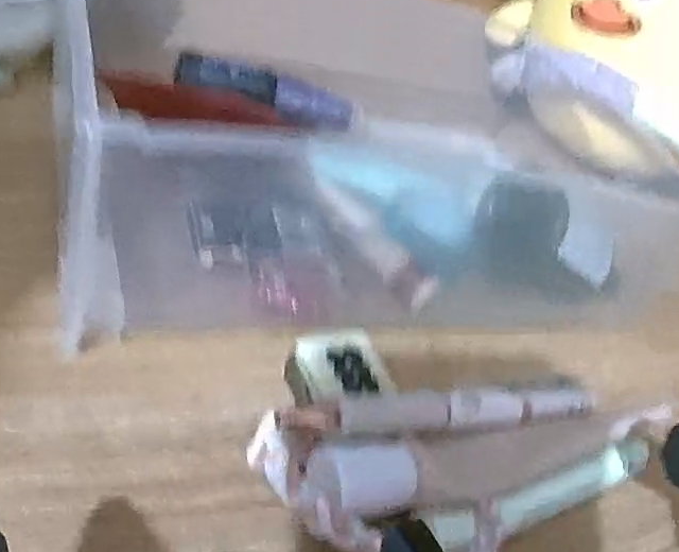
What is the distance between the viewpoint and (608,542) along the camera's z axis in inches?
7.80

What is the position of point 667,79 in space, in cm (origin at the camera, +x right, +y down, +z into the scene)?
(20.0, -12.0, 34.3)

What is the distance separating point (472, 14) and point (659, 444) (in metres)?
0.23

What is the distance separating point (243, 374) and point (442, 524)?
0.250 ft

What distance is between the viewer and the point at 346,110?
0.31 meters

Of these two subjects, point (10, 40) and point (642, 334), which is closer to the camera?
point (10, 40)

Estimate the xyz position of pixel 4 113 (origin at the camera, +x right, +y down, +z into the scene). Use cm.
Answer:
(-14.4, -7.7, 25.7)

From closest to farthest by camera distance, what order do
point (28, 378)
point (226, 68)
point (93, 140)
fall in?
1. point (93, 140)
2. point (28, 378)
3. point (226, 68)

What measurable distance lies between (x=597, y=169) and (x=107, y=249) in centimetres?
25.4

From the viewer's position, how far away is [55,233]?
213 millimetres

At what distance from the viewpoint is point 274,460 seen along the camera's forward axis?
15.4cm

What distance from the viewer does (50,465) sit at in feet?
0.50

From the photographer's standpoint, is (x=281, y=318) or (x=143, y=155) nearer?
(x=143, y=155)

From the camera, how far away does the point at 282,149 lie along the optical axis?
0.15m

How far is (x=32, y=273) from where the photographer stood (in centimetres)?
19.6

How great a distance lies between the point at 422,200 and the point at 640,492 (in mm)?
140

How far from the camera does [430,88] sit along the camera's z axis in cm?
35.2

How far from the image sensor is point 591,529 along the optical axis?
0.655ft

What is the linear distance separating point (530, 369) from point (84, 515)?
6.84 inches

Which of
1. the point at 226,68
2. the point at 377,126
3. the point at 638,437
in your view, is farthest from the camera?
the point at 377,126

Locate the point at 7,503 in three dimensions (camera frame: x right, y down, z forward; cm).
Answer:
(-8.1, 5.6, 13.9)

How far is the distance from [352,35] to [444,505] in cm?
23.3
